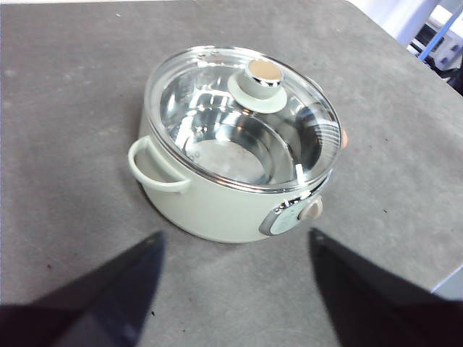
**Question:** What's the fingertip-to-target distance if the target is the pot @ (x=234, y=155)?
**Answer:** 381 millimetres

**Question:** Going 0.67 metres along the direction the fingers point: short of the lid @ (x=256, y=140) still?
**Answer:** No

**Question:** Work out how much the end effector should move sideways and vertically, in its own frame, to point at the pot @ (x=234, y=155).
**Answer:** Left 4 millimetres / down 79 millimetres

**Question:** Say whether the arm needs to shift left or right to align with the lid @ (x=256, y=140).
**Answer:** Right

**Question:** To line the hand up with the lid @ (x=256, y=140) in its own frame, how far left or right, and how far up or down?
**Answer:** Right 31 millimetres / down 59 millimetres

